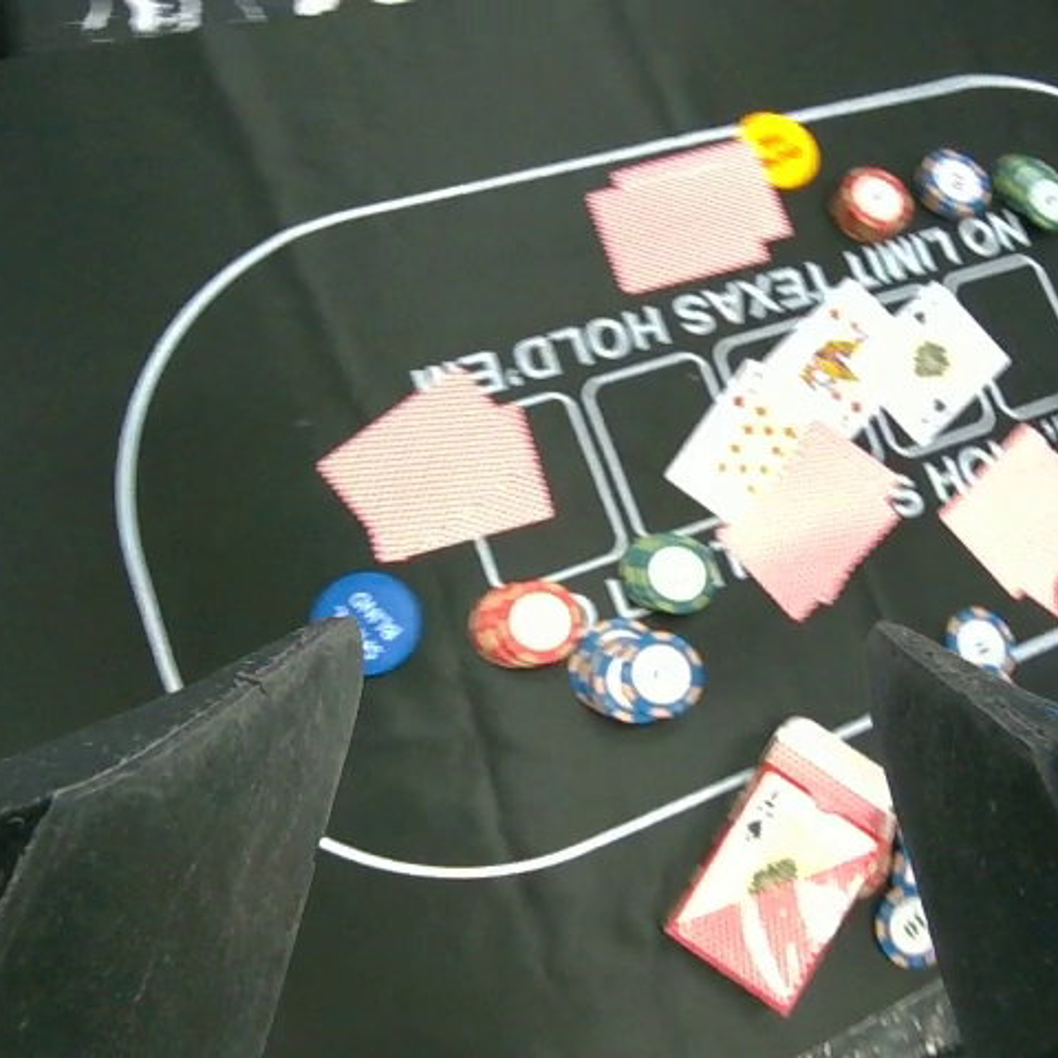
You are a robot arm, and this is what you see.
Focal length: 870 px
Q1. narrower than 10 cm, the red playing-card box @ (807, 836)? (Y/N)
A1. Y.

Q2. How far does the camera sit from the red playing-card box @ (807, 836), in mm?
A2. 400 mm.

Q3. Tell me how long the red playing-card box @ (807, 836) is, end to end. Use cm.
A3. 11.9 cm.

